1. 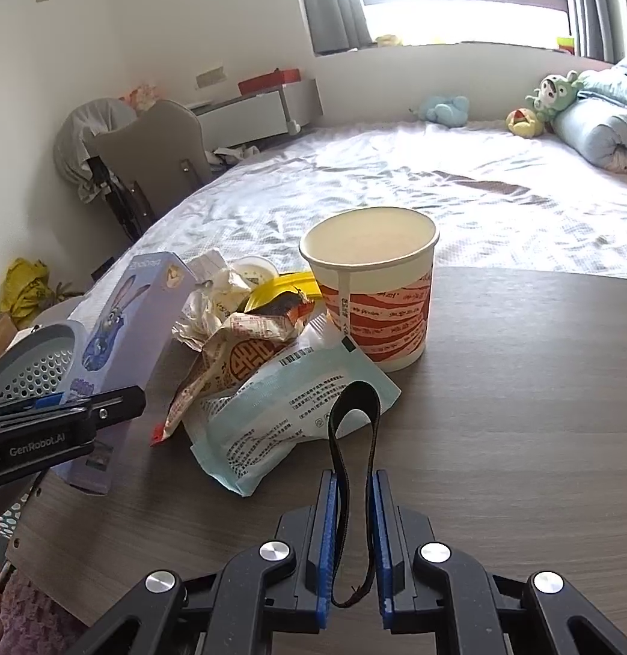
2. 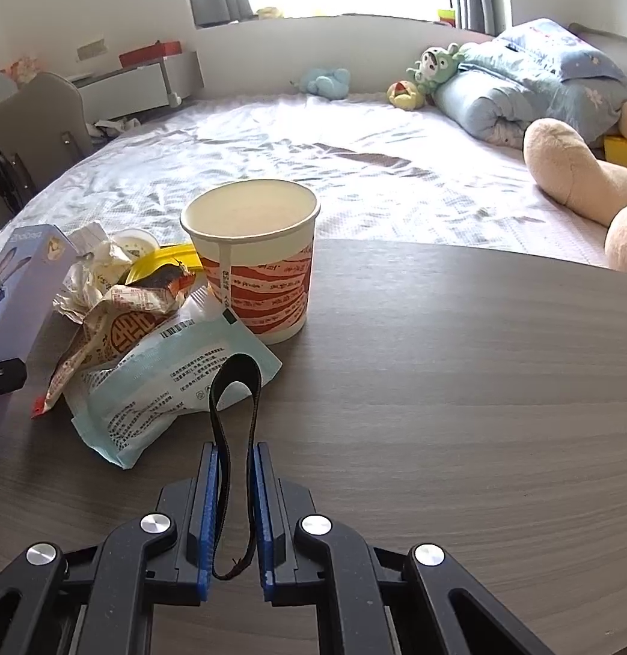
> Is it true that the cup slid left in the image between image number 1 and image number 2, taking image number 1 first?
yes
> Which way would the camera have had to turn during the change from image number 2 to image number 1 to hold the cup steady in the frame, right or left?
right
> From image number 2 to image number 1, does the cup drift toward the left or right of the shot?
right
